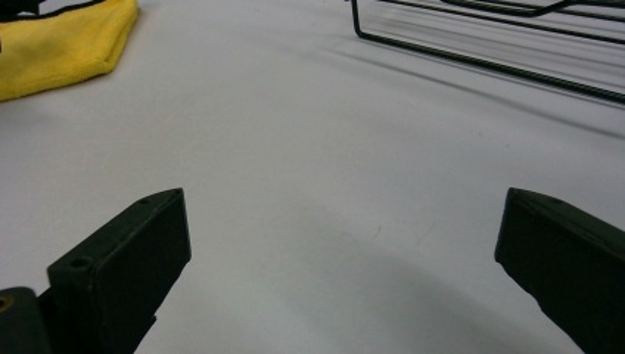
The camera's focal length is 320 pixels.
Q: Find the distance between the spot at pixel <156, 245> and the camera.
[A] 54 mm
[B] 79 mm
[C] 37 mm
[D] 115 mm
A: [B]
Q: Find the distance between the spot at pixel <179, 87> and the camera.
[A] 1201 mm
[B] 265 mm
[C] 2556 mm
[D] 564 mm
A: [B]
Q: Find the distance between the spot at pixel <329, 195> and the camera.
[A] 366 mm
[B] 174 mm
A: [B]
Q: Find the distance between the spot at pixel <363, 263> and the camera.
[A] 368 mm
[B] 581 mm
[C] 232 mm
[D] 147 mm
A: [D]
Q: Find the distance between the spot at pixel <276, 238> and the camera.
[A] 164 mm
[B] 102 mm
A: [A]
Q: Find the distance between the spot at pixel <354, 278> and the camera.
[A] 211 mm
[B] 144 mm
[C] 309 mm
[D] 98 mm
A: [B]
